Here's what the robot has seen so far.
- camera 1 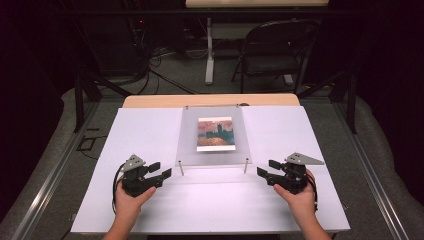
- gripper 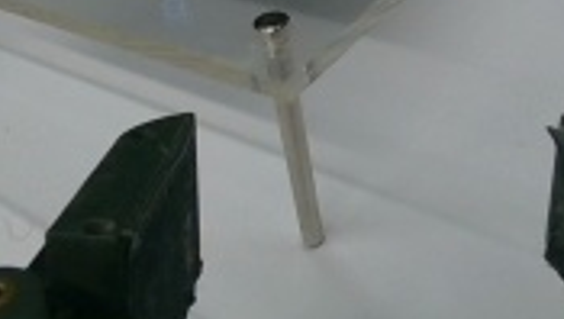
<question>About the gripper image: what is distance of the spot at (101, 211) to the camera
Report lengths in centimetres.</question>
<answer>7.5 cm</answer>
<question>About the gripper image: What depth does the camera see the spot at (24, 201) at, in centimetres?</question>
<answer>23.9 cm</answer>
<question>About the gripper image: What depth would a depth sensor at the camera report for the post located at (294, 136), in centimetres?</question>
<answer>16.5 cm</answer>
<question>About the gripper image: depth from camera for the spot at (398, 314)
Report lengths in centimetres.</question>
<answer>17.3 cm</answer>
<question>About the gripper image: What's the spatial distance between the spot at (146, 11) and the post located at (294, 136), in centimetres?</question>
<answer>4.7 cm</answer>
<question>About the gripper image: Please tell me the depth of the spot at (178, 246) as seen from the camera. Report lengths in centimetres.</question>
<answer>8.7 cm</answer>
